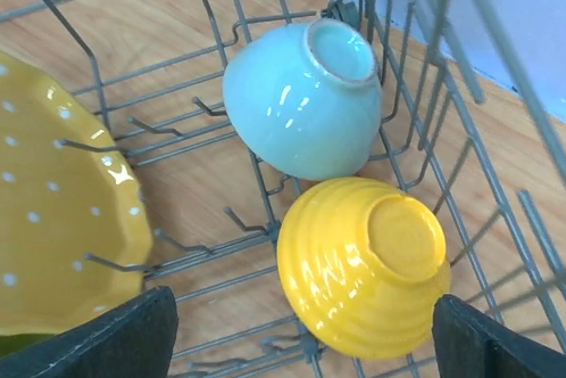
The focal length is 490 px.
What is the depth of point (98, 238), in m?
0.337
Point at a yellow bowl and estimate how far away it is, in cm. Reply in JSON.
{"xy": [361, 254], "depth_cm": 27.8}
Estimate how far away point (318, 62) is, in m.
0.297
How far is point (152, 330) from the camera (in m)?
0.129
